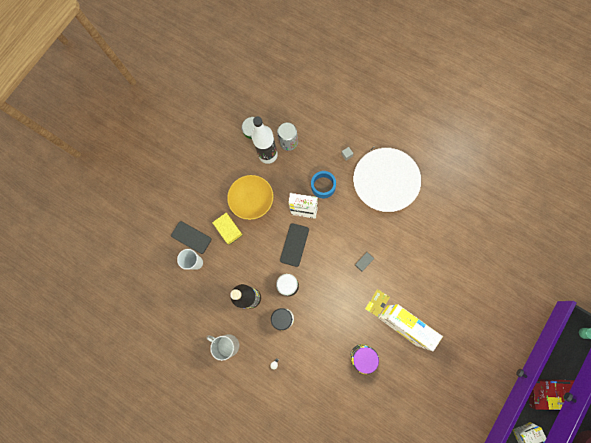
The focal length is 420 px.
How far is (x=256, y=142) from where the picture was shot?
4.799ft

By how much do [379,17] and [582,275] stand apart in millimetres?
1285

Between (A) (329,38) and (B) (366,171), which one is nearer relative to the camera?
(B) (366,171)

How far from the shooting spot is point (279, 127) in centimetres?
155.9

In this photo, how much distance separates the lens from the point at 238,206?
1601 millimetres

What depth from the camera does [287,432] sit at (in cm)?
143.3

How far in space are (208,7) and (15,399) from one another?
1.732m

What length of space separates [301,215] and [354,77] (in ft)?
2.043

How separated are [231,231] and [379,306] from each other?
60.9 centimetres

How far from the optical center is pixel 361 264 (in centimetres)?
151.8

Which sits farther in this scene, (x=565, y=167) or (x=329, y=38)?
(x=329, y=38)

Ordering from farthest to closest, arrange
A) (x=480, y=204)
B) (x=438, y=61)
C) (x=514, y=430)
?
(x=438, y=61), (x=480, y=204), (x=514, y=430)

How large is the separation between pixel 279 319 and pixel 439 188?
77.8 centimetres

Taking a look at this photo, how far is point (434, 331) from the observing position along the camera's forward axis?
1.272 meters

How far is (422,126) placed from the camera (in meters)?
1.647

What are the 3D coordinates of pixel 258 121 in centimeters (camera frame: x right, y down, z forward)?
(-12.2, -32.7, 136.1)

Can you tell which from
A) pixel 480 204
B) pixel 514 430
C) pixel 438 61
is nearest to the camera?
pixel 514 430

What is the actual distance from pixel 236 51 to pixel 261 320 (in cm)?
111.5

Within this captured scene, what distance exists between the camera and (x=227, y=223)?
1.565 metres

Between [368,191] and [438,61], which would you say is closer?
[368,191]

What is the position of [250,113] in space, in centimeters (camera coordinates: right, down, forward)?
(-18.2, -44.2, 169.8)

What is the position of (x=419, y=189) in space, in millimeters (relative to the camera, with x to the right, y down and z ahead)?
(467, -121, 1570)

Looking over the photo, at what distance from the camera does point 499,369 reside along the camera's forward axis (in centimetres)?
144.1
